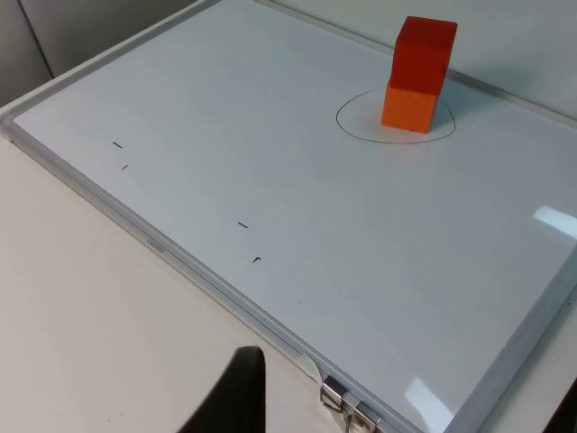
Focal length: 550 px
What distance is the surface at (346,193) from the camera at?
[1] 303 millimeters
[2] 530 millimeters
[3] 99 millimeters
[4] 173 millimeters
[2] 530 millimeters
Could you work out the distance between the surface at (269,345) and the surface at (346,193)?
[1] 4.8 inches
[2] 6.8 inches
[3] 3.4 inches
[2] 6.8 inches
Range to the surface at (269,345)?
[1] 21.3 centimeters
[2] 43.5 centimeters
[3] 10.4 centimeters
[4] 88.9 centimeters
[2] 43.5 centimeters
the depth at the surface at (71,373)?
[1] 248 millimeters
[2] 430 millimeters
[2] 430 millimeters
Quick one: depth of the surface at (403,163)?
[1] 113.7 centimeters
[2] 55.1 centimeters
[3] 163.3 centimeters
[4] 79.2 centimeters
[2] 55.1 centimeters
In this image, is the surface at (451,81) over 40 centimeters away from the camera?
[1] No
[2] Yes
[2] Yes
